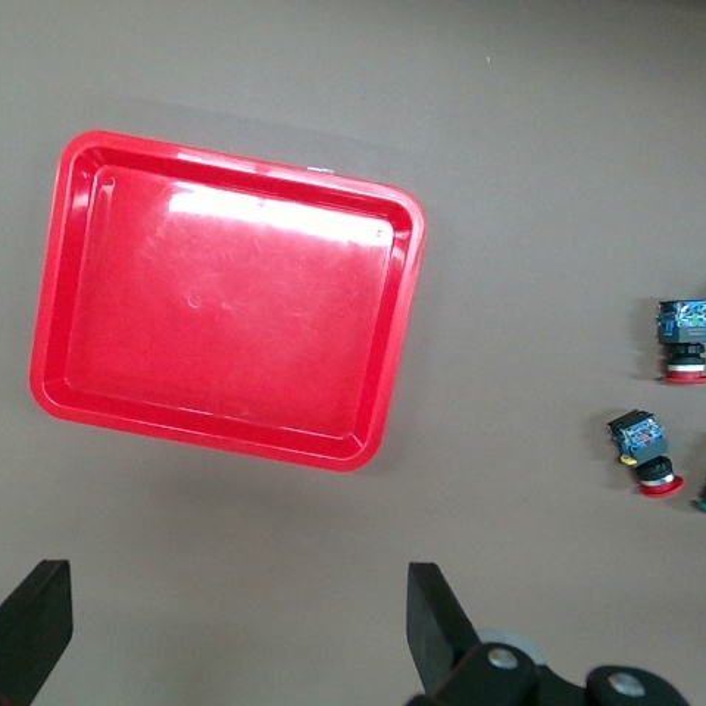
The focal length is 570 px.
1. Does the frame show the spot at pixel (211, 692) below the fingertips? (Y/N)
Y.
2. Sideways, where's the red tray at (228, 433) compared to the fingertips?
35 millimetres left.
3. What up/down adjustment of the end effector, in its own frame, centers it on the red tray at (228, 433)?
39 millimetres down.
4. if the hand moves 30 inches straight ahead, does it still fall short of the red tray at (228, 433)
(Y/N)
N.
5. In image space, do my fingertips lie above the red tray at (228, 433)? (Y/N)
N.
